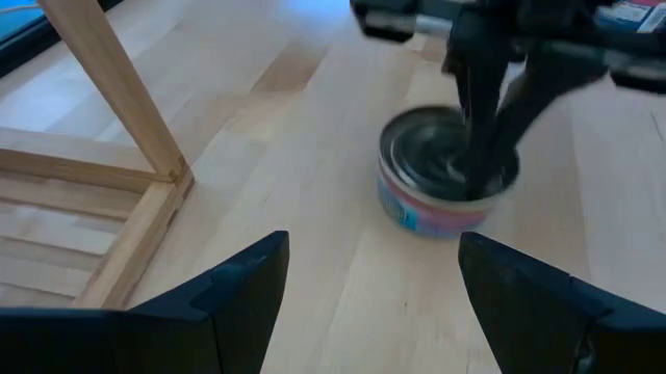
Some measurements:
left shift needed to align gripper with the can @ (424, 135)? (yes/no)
No
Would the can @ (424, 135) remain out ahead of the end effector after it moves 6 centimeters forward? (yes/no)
Yes
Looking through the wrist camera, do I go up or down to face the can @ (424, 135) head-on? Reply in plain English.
To face the can @ (424, 135) head-on, the arm should shift in its camera frame up.
